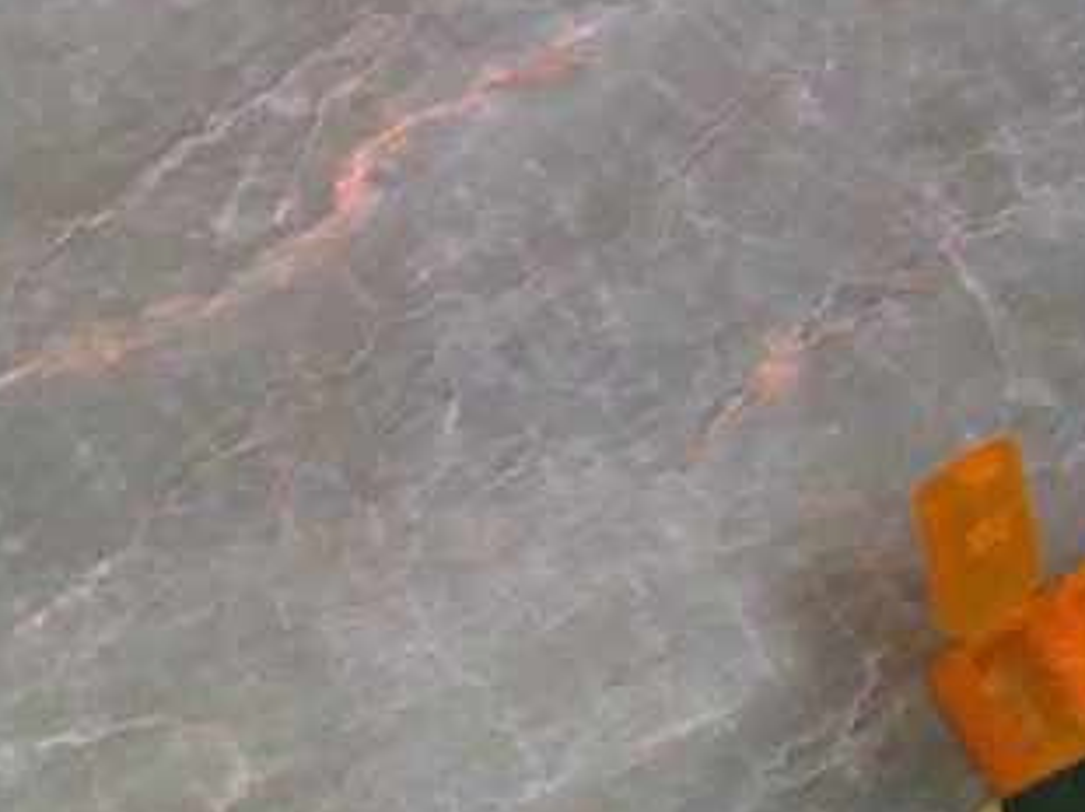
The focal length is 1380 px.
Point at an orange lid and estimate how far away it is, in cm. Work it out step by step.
Location: (974, 505)
Edge pixels: (962, 456), (995, 621)
Size in pixels = √((995 − 962)² + (621 − 456)²) = 168 px
True size ≈ 3.7 cm
Depth = focal length × true size ÷ size in pixels = 1380 × 3.7 ÷ 168 = 30.4 cm
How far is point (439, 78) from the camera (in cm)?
35.8
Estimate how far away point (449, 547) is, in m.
0.306
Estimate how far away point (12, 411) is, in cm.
30.3
